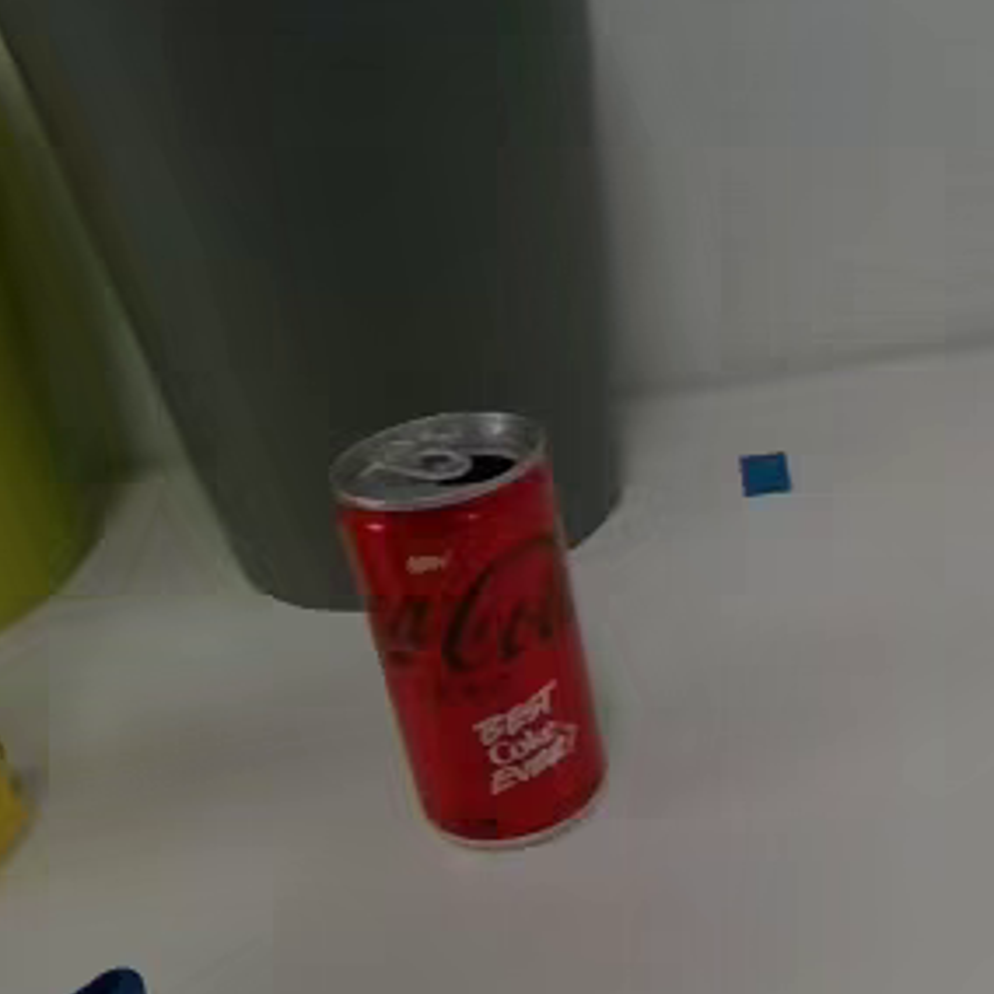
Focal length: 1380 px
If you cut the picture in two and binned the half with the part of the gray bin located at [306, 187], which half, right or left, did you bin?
left

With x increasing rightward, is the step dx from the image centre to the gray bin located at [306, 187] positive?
no

